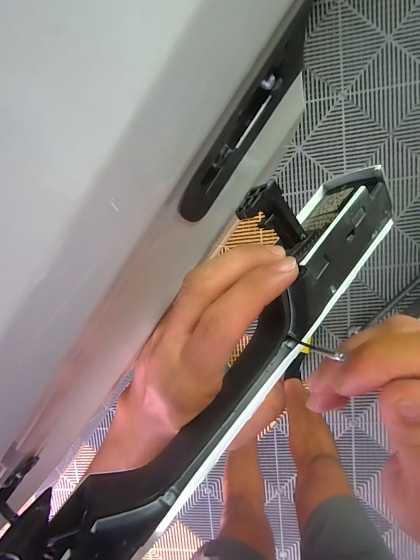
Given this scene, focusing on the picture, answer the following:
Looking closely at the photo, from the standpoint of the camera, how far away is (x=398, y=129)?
1037 millimetres

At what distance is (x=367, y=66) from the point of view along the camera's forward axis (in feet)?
3.384

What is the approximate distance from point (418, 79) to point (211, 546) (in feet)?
4.509

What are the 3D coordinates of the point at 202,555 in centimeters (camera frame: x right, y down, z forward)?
(-1.8, 53.2, 53.1)

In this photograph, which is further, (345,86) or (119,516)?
(345,86)

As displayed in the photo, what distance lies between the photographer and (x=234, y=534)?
606 mm

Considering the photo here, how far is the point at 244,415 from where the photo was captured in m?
0.156

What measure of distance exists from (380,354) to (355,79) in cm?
117.9

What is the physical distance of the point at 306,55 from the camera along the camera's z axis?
3.382 feet

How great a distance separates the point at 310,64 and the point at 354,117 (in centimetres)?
21.7

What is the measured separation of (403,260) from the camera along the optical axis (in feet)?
3.517

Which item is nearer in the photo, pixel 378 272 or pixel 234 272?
pixel 234 272

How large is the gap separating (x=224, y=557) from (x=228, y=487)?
22.1cm

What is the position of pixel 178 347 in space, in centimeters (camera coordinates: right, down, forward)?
(-1.8, 3.7, 15.4)

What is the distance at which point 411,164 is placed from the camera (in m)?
1.045

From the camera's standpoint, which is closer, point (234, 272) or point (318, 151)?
point (234, 272)

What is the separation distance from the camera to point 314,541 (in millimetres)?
486

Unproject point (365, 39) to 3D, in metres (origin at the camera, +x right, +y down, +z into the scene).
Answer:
(0.460, -0.725, 1.031)

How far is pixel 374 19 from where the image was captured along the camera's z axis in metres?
1.029

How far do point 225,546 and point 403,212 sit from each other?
3.502ft

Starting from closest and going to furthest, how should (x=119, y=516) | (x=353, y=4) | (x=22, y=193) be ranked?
(x=119, y=516) < (x=22, y=193) < (x=353, y=4)

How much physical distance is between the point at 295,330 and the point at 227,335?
1.87 inches

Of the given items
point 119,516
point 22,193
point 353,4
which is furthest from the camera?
point 353,4
